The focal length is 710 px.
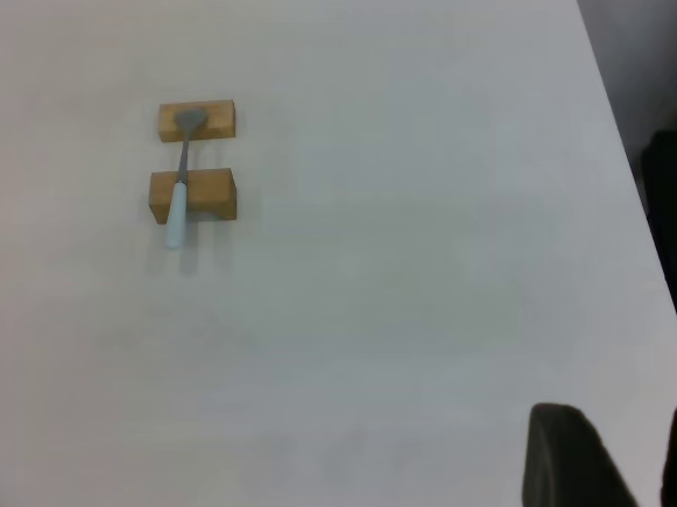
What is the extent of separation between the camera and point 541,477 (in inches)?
3.99

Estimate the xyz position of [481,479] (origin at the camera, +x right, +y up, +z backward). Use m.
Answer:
(0.092, -0.145, -0.456)

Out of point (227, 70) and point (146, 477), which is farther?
point (227, 70)

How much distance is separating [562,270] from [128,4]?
0.47 metres

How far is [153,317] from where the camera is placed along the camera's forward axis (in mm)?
519

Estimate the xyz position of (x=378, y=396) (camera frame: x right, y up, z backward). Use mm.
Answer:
(27, -98, -484)

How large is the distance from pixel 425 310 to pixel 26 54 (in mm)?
436

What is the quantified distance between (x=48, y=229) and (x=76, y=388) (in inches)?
5.45

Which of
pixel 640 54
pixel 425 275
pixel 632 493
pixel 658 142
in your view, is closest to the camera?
pixel 632 493

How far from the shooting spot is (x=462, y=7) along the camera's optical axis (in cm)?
67.6

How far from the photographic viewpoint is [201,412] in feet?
1.58

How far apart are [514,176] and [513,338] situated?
144 mm

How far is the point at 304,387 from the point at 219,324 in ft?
0.26

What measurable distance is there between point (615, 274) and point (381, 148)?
20.9cm

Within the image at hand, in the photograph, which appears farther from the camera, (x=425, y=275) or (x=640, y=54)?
(x=640, y=54)

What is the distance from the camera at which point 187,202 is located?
0.54 metres

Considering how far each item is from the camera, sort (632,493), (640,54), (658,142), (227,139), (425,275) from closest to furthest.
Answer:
1. (632,493)
2. (425,275)
3. (227,139)
4. (658,142)
5. (640,54)

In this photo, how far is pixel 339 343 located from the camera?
19.88 inches

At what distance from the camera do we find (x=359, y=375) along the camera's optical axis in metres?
0.49

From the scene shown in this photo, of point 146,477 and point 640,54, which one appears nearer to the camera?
point 146,477

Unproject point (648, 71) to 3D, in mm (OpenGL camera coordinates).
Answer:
(421, 247, -972)

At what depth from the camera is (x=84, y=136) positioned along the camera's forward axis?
60.4 centimetres

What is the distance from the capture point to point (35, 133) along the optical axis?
607 millimetres
